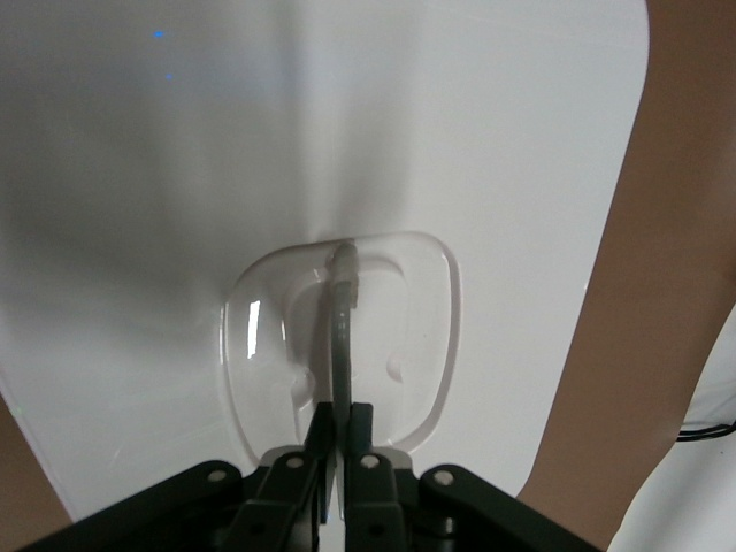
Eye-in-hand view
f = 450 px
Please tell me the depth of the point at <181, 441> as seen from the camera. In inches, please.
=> ~8.2 in
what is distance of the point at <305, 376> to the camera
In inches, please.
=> ~8.4 in
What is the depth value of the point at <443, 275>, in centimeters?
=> ~25.1 cm
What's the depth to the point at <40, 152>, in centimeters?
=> ~14.2 cm
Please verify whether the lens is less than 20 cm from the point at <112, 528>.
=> Yes
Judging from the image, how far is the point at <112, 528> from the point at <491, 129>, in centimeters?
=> ~21.2 cm
